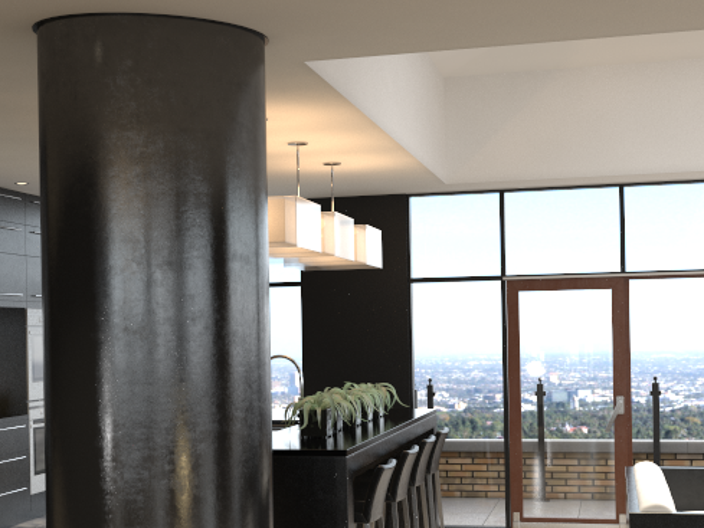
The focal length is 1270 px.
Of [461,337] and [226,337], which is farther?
[461,337]

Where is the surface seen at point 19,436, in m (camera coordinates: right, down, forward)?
(-2.49, 1.29, 9.31)

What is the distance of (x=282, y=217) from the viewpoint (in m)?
6.33

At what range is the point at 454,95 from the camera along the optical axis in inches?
390

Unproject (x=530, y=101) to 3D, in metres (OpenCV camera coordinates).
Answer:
(1.33, -1.22, 9.78)

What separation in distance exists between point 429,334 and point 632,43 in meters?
2.77

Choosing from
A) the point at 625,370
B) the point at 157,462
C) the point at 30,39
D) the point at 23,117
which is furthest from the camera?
the point at 625,370

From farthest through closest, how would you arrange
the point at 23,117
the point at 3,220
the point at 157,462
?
1. the point at 3,220
2. the point at 23,117
3. the point at 157,462

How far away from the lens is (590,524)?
10.0 m

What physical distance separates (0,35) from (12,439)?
5.16m

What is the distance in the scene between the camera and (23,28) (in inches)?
180

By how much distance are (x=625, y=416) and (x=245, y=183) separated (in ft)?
20.1

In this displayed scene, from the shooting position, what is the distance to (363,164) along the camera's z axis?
861 centimetres

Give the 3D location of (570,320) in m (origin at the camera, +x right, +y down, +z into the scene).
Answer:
(1.71, 0.45, 10.17)

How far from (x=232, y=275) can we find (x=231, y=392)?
42 cm

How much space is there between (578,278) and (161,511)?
6.33 m

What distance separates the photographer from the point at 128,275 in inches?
172

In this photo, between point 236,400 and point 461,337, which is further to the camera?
point 461,337

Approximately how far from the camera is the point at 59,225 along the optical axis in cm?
440

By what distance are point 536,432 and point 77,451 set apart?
6355 millimetres

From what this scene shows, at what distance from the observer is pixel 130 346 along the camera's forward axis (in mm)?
4358

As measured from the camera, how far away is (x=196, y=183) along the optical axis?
4.49m

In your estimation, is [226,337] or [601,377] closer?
[226,337]
